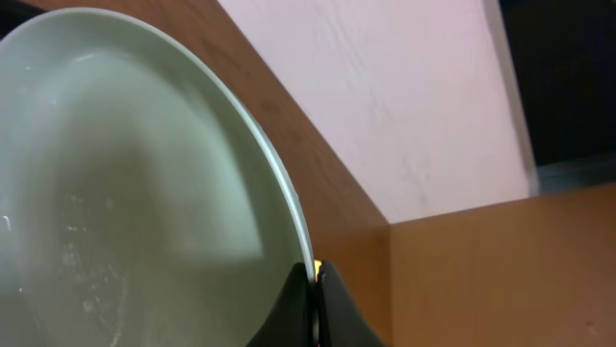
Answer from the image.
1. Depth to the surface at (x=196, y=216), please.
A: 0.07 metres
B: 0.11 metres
B
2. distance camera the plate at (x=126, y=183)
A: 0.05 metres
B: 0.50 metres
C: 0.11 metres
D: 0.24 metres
C
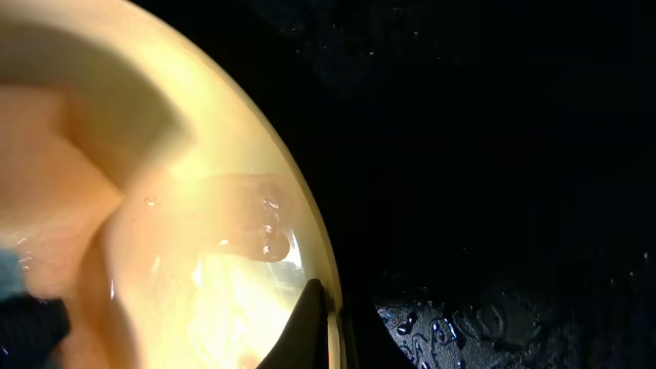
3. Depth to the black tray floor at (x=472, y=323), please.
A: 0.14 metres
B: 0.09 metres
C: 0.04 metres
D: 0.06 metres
B
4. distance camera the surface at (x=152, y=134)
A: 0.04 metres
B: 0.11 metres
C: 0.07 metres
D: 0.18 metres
B
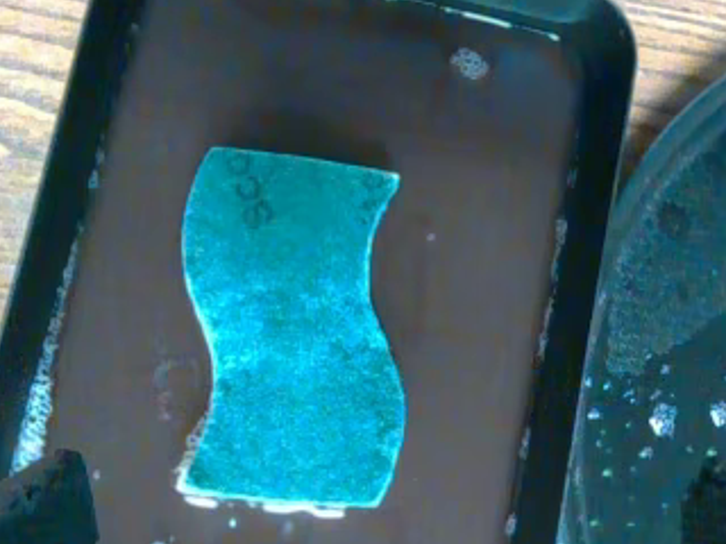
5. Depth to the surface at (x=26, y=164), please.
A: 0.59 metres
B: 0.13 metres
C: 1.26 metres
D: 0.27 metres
D
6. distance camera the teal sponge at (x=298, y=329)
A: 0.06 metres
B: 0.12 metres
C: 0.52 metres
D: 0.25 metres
D
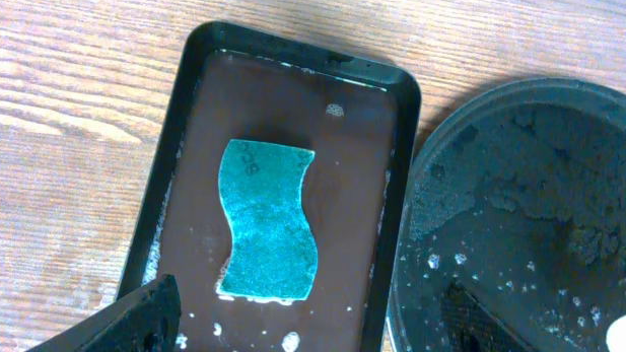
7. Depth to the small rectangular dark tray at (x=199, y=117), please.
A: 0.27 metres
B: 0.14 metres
A
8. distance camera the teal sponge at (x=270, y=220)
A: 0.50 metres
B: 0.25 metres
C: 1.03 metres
B
